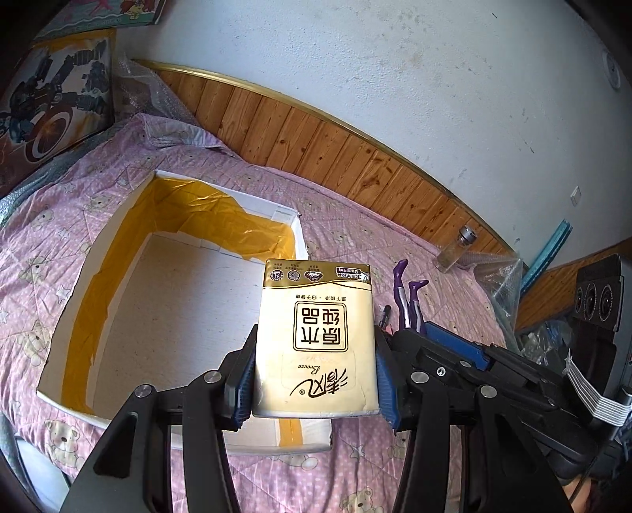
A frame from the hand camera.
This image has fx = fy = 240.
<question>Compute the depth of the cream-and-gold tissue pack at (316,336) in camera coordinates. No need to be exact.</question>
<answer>10 centimeters.</answer>
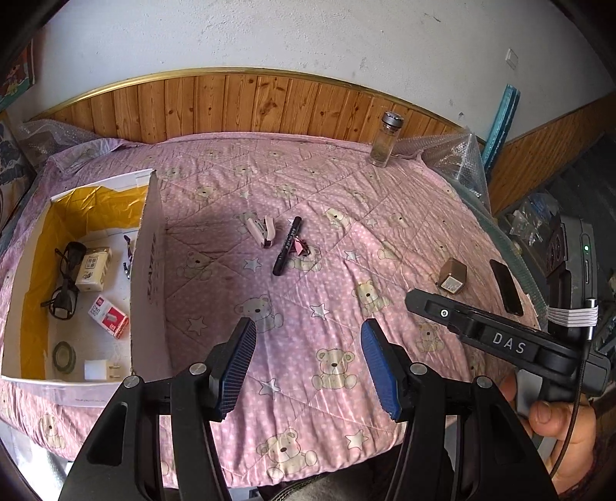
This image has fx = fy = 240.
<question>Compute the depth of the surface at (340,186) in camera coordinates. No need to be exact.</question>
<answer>56 centimeters.</answer>
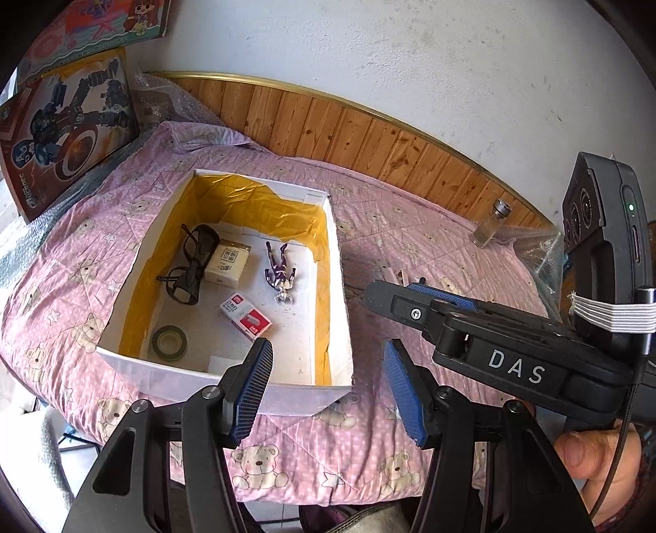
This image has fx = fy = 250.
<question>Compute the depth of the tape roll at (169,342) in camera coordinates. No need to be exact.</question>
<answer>26 centimeters.</answer>
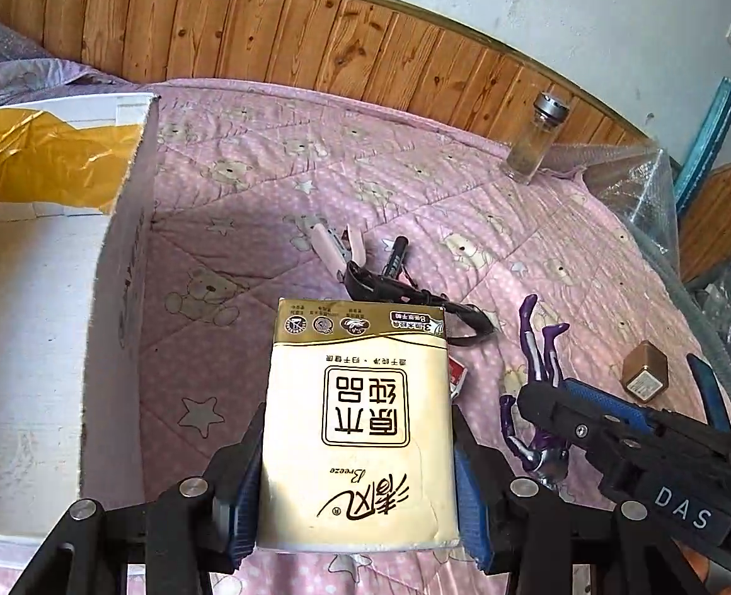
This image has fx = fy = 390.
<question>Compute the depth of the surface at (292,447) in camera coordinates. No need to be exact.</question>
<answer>9 centimeters.</answer>
